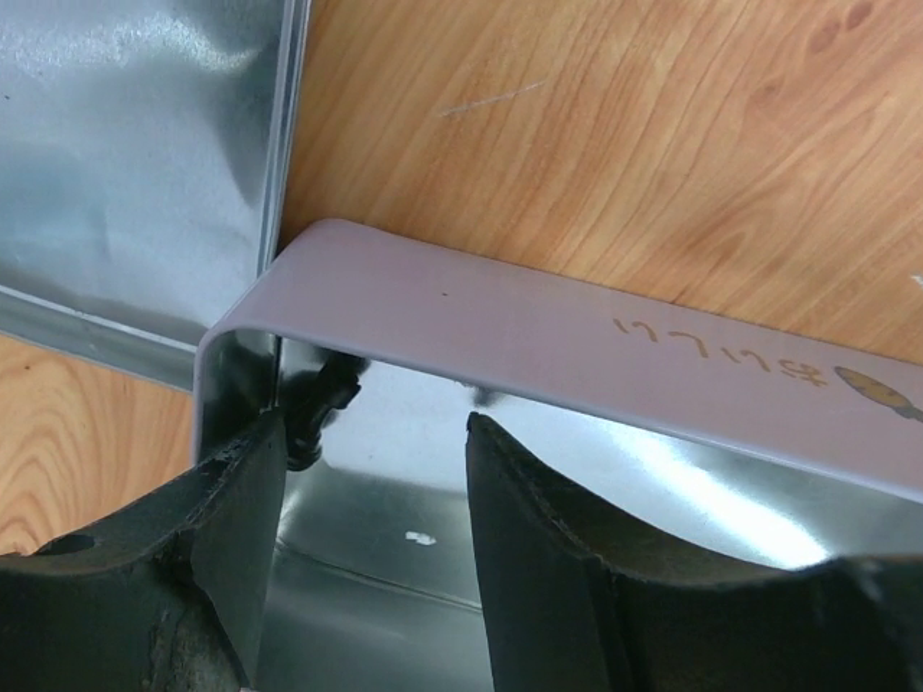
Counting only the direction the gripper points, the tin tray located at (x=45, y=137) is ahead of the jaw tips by 5.1 cm.
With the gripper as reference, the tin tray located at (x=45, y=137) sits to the left.
